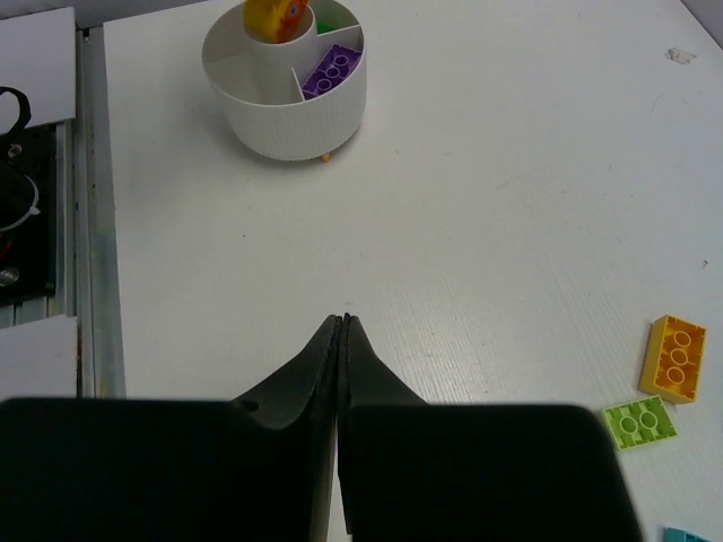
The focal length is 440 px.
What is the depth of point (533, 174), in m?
0.45
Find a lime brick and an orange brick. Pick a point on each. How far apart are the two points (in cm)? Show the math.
Lime brick: pixel (641, 421), depth ~ 33.2 cm
Orange brick: pixel (674, 357), depth ~ 35.8 cm
Gap across the image ~ 6.3 cm
Depth gap = 35.8 - 33.2 = 2.6 cm
Total distance = sqrt(gap across the image**2 + depth gap**2) = sqrt(6.3**2 + 2.6**2) = 6.8 cm
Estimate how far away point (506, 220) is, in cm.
42.6
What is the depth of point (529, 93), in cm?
48.8
